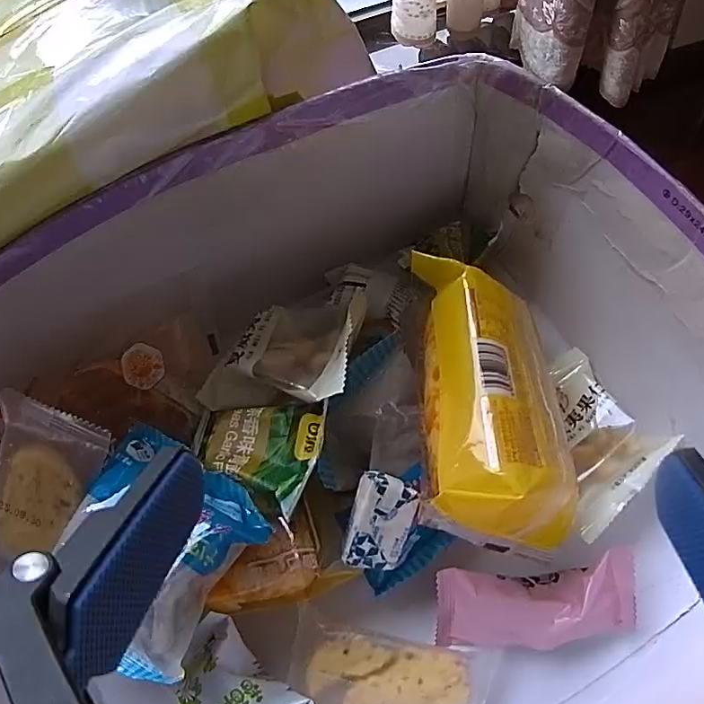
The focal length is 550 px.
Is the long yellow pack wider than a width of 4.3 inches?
no
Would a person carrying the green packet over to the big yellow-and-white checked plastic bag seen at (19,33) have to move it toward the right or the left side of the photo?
left
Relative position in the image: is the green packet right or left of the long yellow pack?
left
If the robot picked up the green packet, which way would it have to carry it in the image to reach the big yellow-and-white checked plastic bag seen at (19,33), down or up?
up
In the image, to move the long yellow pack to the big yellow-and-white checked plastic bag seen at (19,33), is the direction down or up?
up
